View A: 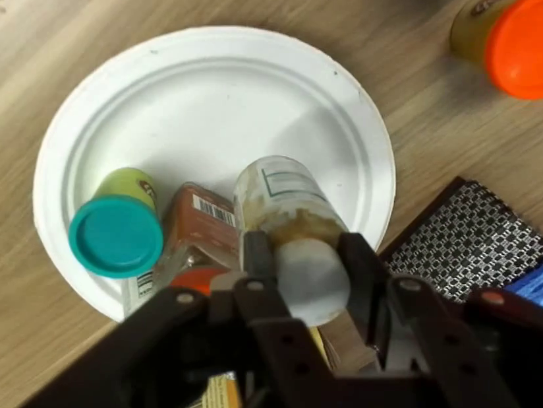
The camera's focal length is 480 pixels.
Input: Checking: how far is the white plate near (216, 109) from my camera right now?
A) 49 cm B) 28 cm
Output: B) 28 cm
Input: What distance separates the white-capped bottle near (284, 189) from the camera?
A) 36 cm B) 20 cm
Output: B) 20 cm
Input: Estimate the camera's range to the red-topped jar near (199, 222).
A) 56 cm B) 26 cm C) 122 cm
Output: B) 26 cm
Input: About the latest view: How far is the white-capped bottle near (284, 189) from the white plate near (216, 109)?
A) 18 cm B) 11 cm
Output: B) 11 cm
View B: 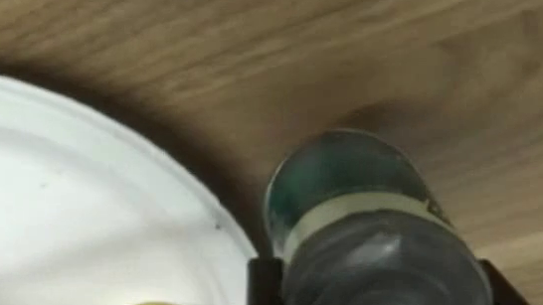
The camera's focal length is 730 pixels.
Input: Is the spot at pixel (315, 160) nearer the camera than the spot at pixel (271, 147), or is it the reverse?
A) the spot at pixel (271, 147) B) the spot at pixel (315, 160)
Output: B) the spot at pixel (315, 160)
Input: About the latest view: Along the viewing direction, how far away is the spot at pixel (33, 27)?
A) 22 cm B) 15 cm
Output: A) 22 cm
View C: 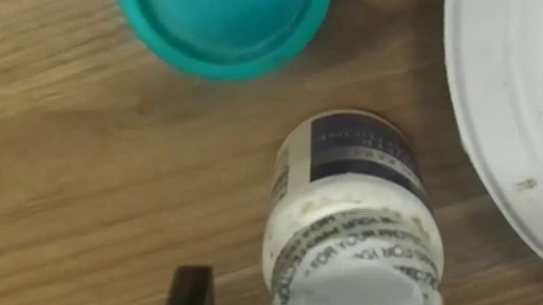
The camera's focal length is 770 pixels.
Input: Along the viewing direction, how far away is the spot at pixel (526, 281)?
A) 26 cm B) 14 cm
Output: A) 26 cm
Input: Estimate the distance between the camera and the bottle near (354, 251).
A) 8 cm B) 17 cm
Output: B) 17 cm
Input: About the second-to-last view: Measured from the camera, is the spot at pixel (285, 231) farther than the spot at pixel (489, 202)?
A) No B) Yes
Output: A) No
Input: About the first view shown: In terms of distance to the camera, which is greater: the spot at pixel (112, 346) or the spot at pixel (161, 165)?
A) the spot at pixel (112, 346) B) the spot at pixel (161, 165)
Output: B) the spot at pixel (161, 165)
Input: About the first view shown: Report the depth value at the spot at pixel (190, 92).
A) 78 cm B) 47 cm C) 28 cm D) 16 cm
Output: C) 28 cm
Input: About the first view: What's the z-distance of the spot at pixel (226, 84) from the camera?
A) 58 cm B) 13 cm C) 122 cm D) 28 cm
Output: D) 28 cm
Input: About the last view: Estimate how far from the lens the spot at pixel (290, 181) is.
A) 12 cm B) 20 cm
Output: B) 20 cm
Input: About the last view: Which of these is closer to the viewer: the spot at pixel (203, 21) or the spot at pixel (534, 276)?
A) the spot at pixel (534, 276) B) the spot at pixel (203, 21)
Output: B) the spot at pixel (203, 21)
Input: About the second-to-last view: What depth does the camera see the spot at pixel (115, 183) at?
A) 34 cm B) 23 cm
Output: B) 23 cm
